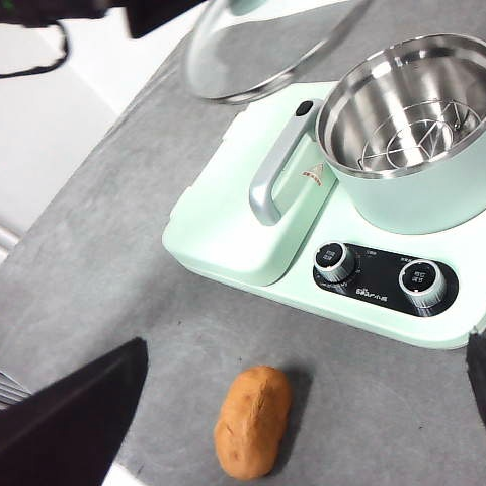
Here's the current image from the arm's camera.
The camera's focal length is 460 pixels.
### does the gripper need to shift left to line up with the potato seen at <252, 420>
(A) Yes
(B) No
(A) Yes

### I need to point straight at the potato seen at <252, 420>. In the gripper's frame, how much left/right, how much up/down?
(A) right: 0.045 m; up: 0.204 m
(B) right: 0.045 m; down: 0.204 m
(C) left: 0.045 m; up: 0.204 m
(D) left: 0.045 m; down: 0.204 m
(D) left: 0.045 m; down: 0.204 m

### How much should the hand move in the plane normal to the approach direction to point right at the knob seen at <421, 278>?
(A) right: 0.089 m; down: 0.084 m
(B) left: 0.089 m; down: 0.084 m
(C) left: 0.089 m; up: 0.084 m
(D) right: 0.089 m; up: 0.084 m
(A) right: 0.089 m; down: 0.084 m

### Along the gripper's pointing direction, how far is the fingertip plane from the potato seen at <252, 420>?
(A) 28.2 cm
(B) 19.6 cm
(B) 19.6 cm

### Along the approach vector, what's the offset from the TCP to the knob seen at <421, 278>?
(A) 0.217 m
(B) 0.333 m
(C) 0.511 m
(A) 0.217 m

